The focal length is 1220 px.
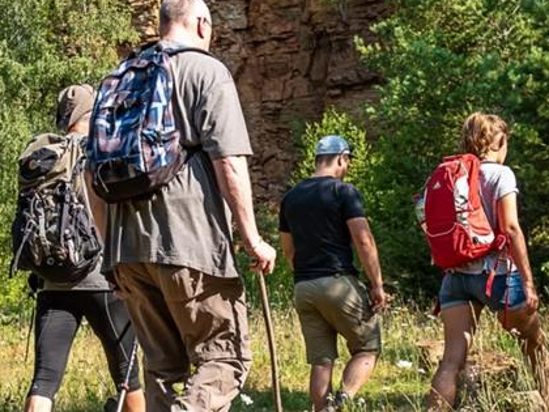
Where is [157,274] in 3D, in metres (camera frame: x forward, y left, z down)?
(4.58, 0.44, 0.26)

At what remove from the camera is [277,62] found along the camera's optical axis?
30495 millimetres

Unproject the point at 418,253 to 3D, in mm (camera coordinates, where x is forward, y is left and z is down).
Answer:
(17635, -2070, 673)

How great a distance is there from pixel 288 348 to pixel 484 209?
15.1 feet

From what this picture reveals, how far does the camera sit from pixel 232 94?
4650mm

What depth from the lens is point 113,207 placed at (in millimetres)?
4718

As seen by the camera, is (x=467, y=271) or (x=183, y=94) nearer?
(x=183, y=94)

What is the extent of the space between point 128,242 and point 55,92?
21.3m

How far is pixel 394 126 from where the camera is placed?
20.7 m

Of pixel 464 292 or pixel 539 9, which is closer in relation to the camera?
pixel 464 292

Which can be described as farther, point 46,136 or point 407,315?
point 407,315

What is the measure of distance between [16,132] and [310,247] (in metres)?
18.2

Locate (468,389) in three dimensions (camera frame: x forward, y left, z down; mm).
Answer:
(6197, -972, 917)

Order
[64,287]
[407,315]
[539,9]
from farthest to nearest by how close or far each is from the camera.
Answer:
[539,9], [407,315], [64,287]

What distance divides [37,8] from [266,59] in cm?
686

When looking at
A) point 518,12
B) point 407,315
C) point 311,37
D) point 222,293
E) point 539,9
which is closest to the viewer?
point 222,293

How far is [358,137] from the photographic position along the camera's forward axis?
2453 centimetres

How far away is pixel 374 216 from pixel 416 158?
127 cm

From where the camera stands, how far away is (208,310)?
15.2ft

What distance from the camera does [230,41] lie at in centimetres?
3077

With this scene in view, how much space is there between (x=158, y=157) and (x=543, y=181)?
11.8 m

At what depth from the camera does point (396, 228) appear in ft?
61.5

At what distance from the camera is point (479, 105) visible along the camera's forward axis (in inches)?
690
